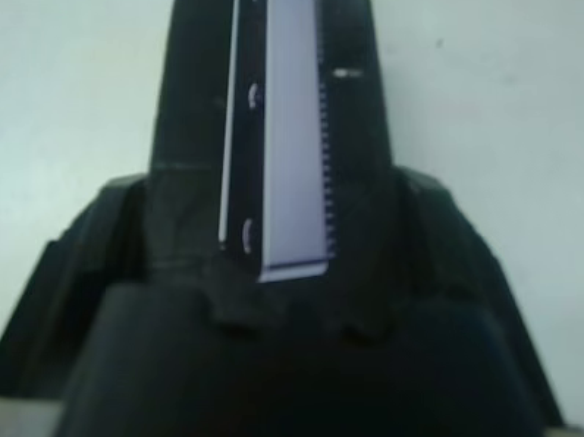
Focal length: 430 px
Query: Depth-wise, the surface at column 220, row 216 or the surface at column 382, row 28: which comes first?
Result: the surface at column 220, row 216
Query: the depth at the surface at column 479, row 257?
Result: ~0.083 metres
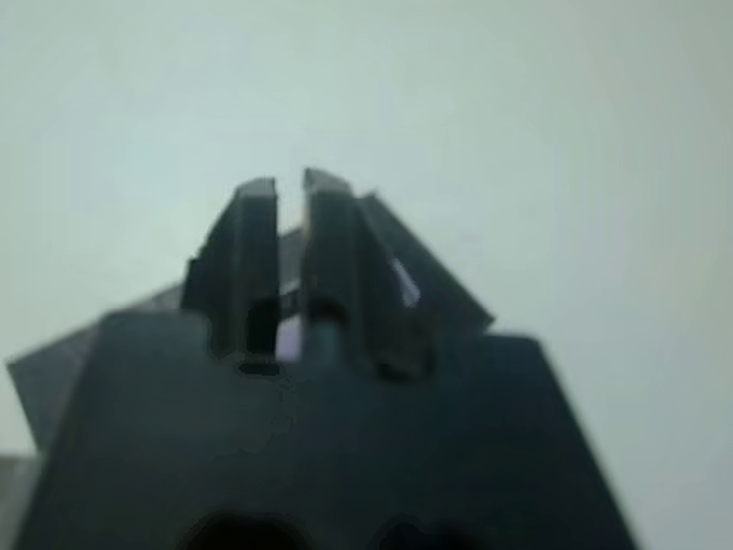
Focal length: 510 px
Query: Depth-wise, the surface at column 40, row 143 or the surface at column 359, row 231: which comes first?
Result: the surface at column 359, row 231
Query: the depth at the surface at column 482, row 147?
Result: ~0.229 metres
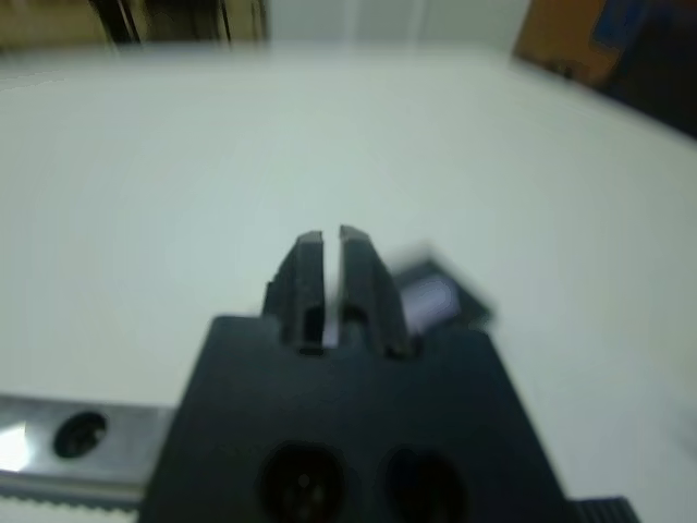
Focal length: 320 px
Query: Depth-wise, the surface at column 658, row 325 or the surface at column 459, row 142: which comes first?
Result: the surface at column 658, row 325
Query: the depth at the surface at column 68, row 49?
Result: ~1.860 metres
